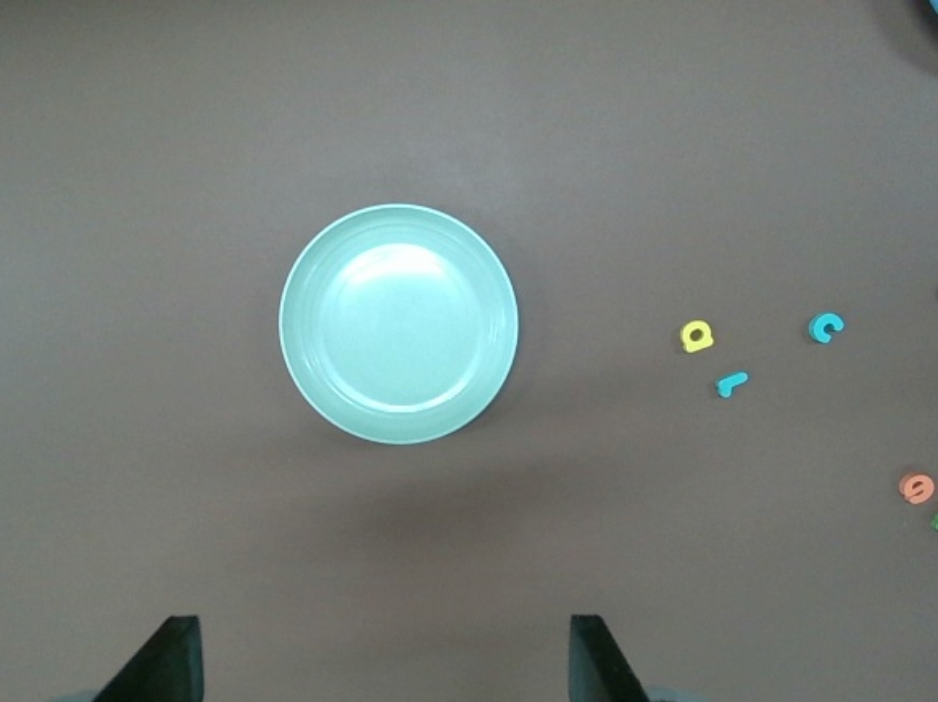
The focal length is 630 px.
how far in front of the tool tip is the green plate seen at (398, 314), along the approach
approximately 38.0 centimetres
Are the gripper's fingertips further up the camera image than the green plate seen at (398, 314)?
no
